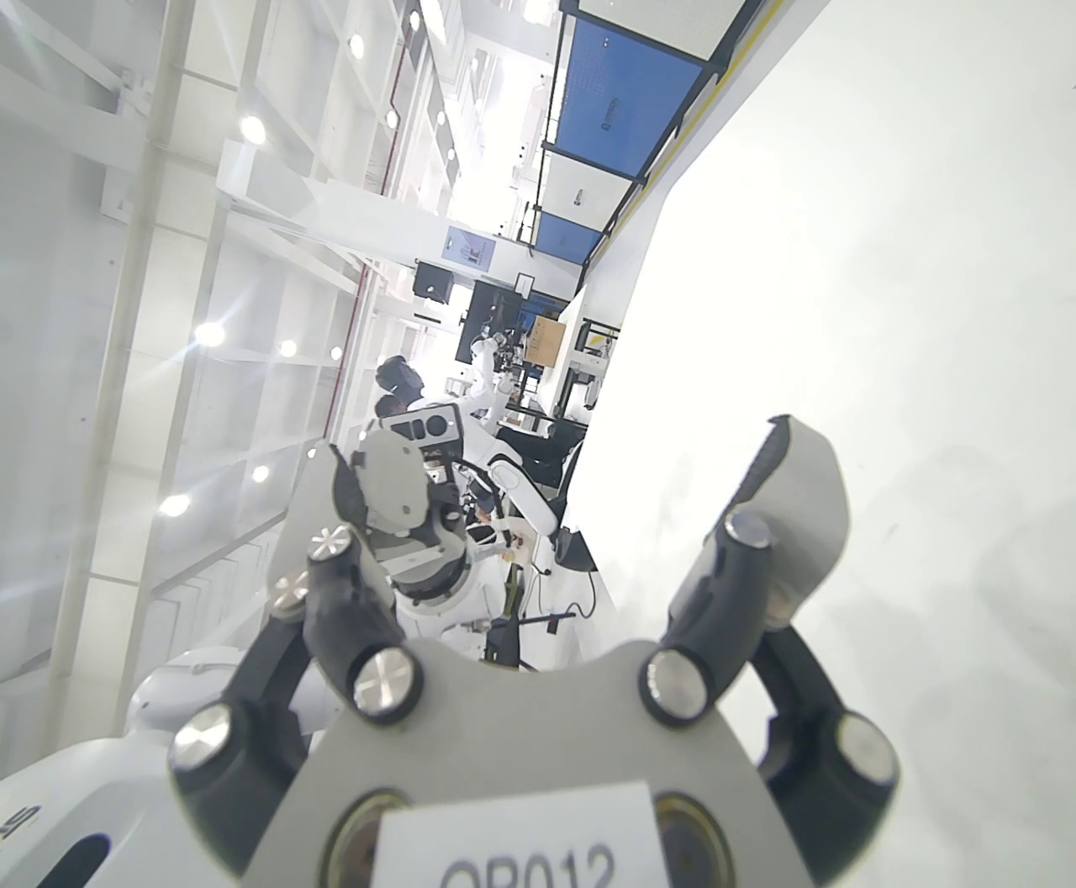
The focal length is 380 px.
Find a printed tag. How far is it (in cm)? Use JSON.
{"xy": [513, 840], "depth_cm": 4.3}
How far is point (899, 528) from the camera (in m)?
0.157
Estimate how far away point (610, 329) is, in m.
2.713
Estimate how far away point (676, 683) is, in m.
0.055
